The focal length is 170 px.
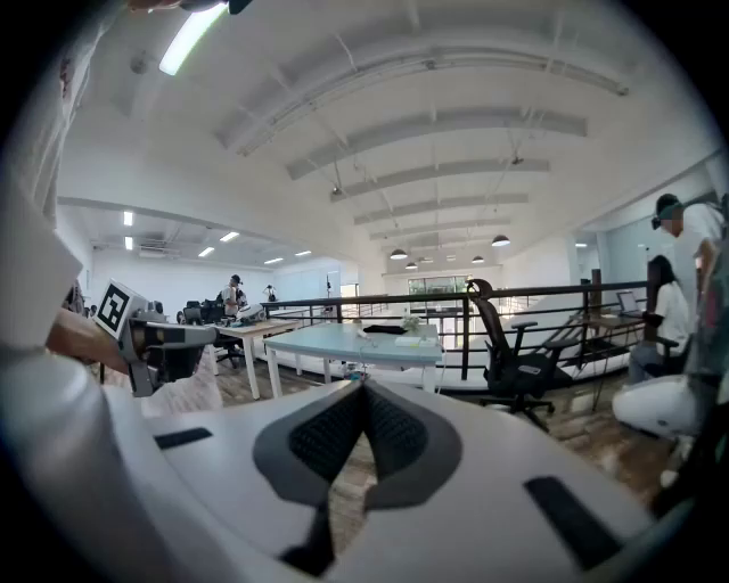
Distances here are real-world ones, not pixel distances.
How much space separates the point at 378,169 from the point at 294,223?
2.239m

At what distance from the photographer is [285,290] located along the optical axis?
6.009m

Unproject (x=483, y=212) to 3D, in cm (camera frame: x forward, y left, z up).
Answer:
(471.7, -385.5, 264.1)

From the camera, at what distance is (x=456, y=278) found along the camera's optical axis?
6175 millimetres

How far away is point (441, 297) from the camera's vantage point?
161.8cm

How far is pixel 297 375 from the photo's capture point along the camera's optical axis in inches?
83.26

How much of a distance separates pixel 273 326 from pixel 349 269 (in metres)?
4.467

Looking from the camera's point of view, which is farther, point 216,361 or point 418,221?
point 418,221

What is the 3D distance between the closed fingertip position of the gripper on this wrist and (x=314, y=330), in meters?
1.449

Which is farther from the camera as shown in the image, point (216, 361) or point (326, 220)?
point (326, 220)

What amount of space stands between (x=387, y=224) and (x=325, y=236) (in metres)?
2.722

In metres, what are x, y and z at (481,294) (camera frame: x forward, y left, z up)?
(1.039, -0.778, -0.012)

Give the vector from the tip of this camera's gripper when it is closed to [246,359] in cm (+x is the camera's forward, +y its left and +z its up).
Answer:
(137.2, 120.4, -62.3)

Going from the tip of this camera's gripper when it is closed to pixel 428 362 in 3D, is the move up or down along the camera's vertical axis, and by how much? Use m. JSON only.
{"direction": "down", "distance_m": 0.272}

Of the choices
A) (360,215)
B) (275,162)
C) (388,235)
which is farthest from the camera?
(388,235)

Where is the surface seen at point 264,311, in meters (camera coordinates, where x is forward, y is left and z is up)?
(2.360, 1.518, -0.282)

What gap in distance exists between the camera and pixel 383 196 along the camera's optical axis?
173.39 inches

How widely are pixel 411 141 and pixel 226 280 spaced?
6.592 m

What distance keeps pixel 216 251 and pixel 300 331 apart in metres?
5.668

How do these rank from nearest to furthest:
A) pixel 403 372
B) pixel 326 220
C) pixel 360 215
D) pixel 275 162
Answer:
1. pixel 403 372
2. pixel 275 162
3. pixel 326 220
4. pixel 360 215

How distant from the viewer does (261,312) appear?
2294mm

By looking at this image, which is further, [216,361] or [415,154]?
[415,154]

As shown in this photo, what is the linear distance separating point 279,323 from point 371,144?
319.0 centimetres

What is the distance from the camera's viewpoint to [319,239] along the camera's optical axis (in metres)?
4.158

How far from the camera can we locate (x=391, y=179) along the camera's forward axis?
370.0 centimetres

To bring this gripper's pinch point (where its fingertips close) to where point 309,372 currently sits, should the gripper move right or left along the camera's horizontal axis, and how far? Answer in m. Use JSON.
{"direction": "left", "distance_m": 0.771}

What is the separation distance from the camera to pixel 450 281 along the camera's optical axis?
20.563ft
